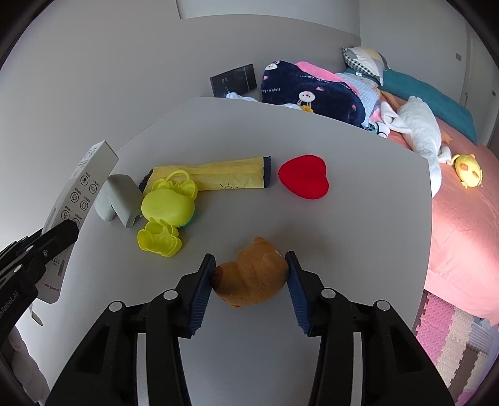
### I'm wondering whether the red heart is less wide than 8.4 centimeters. Answer yes or no.
yes

### For my depth test, please say which of the brown bear and the red heart is the farther object.
It's the red heart.

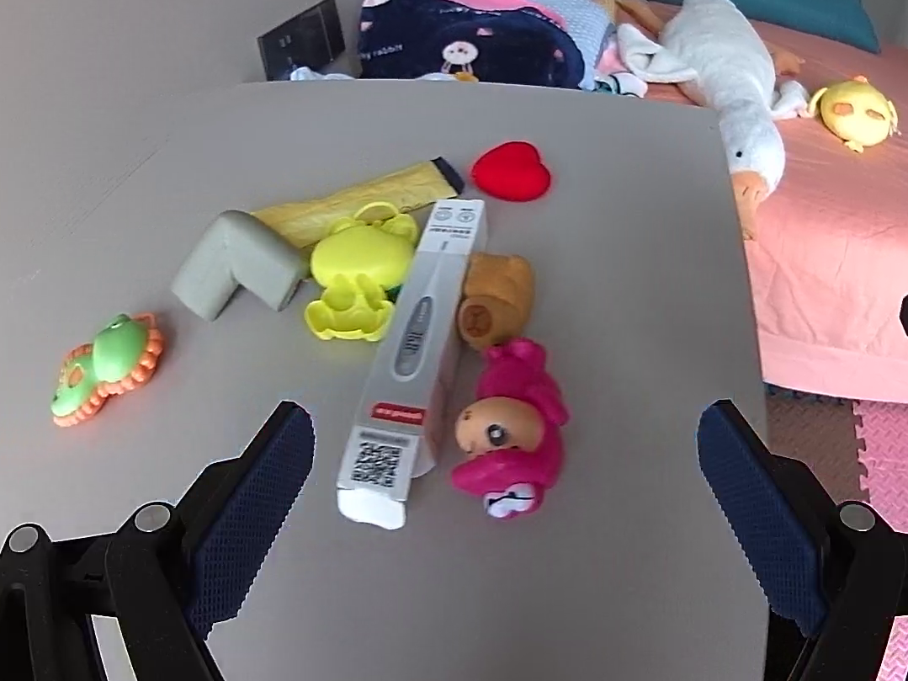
### I'm wondering whether the long white carton is less wide than 6 centimeters. Answer yes or no.
yes

### For my depth test, please say which of the yellow wrapper and the long white carton is the farther object.
It's the yellow wrapper.

